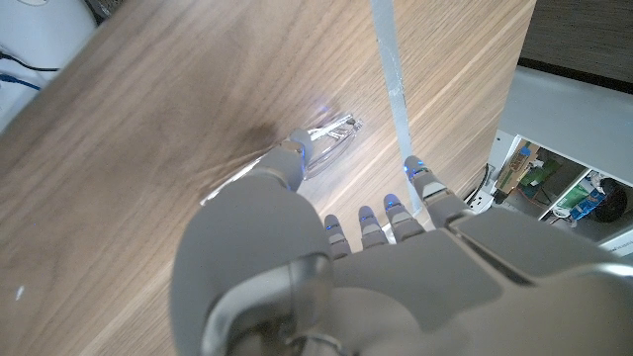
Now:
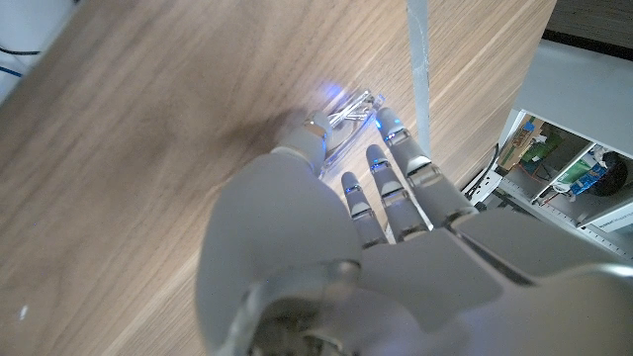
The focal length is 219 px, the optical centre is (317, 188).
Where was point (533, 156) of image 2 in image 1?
[531, 181]
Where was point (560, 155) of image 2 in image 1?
[558, 180]
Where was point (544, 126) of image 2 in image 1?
[540, 151]
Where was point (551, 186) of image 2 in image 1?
[551, 211]
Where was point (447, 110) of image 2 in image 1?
[428, 129]
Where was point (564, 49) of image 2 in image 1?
[555, 80]
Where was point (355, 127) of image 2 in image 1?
[336, 142]
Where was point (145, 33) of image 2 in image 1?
[147, 53]
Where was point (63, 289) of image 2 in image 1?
[58, 273]
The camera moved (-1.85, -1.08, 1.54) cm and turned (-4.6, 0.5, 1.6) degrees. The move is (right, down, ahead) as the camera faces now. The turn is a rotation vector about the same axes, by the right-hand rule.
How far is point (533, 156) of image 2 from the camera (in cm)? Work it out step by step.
Same point in image 1: (531, 181)
Lens distortion: small
Corrected for the turn = (531, 181) rotated by (4.6, -0.5, -1.6) degrees = (528, 157)
Shift in x = 528 - 533 = -5 px, too small to triangulate
Estimated depth: about 162.7 cm
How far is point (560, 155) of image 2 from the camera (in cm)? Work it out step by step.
Same point in image 1: (558, 180)
Lens distortion: small
Corrected for the turn = (558, 180) rotated by (4.6, -0.5, -1.6) degrees = (555, 156)
Shift in x = 555 - 560 = -5 px, too small to triangulate
Estimated depth: about 162.2 cm
